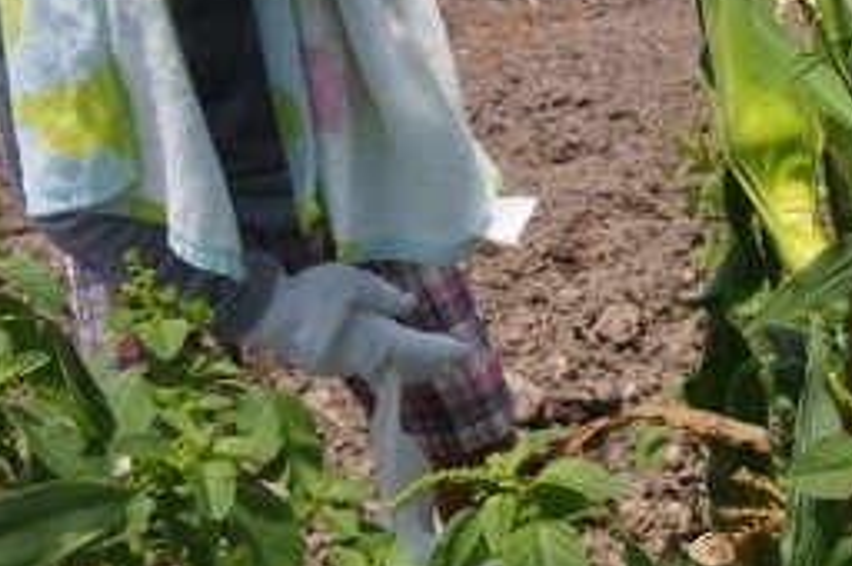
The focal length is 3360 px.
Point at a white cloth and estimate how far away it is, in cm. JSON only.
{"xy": [144, 88], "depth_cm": 249.4}
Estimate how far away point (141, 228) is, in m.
2.57
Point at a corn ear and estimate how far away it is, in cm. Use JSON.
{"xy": [760, 81], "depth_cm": 234.4}
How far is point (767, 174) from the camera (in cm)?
234.0
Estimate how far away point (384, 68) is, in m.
2.61
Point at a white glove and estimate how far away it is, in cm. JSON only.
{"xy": [351, 327], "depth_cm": 248.9}
